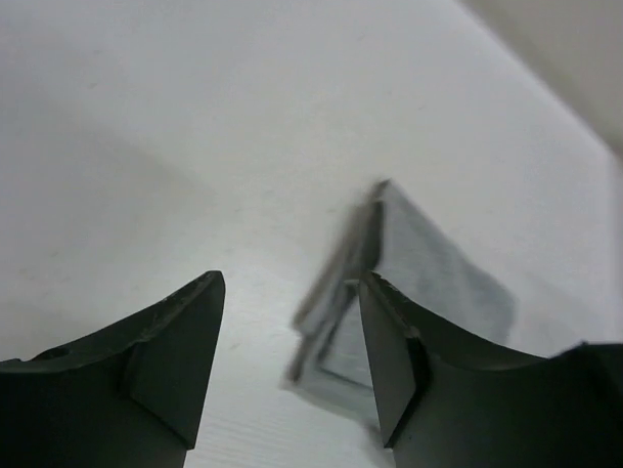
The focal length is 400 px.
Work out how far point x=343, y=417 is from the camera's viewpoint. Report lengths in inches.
11.0 in

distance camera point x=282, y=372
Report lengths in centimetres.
26.2 cm

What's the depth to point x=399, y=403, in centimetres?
9.0 cm

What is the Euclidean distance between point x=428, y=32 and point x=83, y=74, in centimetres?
35.6 cm

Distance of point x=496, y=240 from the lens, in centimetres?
42.1 cm

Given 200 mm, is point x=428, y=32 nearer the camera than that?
No

